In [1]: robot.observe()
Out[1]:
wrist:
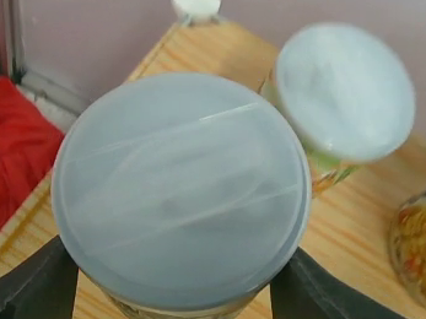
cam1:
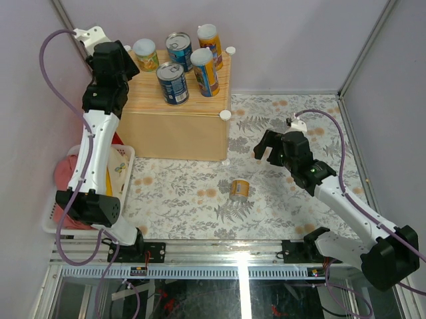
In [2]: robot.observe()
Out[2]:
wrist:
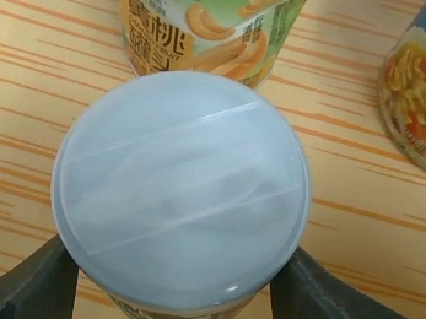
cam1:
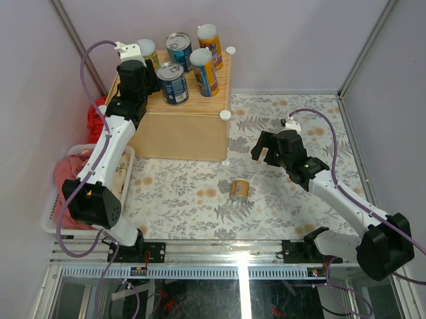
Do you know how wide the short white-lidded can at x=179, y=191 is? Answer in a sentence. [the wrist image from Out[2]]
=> The short white-lidded can at x=179, y=191 is roughly 6.3cm across.
